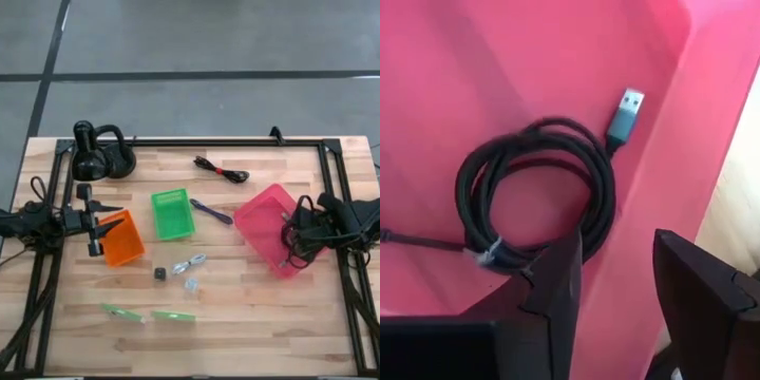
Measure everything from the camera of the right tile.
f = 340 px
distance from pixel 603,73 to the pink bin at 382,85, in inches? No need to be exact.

About 5 in

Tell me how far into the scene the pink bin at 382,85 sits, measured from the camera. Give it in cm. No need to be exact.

About 18 cm

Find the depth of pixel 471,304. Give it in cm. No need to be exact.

About 20 cm

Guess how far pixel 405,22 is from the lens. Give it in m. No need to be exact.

About 0.18 m

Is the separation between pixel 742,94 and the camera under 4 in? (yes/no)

No

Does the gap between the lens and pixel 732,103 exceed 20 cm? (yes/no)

No

